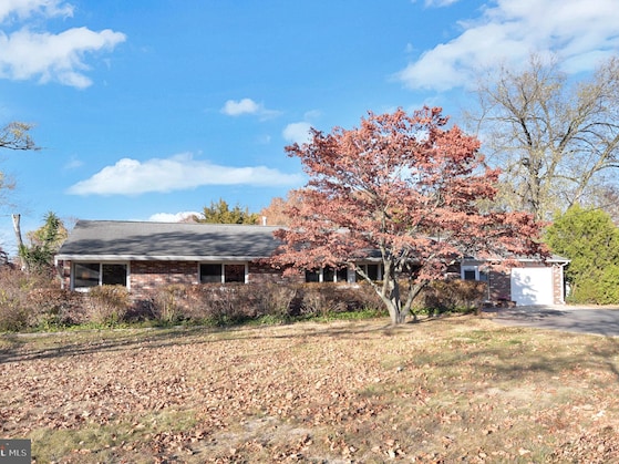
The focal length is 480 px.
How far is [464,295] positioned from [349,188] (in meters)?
7.64

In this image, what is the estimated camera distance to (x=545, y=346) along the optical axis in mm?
9987

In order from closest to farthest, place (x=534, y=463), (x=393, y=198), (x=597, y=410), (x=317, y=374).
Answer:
(x=534, y=463), (x=597, y=410), (x=317, y=374), (x=393, y=198)

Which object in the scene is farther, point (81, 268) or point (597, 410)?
point (81, 268)

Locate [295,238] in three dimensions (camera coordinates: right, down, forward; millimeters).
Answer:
(-412, 190, 13813)

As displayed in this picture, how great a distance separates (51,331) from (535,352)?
12.2 metres

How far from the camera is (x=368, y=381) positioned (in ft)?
24.2

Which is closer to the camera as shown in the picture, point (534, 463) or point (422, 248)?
point (534, 463)

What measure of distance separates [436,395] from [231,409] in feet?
8.89

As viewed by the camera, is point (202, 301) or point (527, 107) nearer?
point (202, 301)

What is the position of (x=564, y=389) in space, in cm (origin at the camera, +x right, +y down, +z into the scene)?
(342, 211, 648)

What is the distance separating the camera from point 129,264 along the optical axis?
1638 centimetres

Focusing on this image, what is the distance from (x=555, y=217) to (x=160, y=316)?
20252mm

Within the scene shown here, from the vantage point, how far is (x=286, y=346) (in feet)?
35.3

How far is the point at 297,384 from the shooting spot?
730 cm

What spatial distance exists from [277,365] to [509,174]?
24.8 metres

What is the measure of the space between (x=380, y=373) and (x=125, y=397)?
12.8 feet

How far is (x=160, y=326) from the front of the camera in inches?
567

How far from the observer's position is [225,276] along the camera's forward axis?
17613 millimetres

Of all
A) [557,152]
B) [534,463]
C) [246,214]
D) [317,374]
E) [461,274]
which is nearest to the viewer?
[534,463]

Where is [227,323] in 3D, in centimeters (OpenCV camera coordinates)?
(-251, 281, 1479)

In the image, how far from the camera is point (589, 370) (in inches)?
294

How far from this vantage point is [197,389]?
714 cm
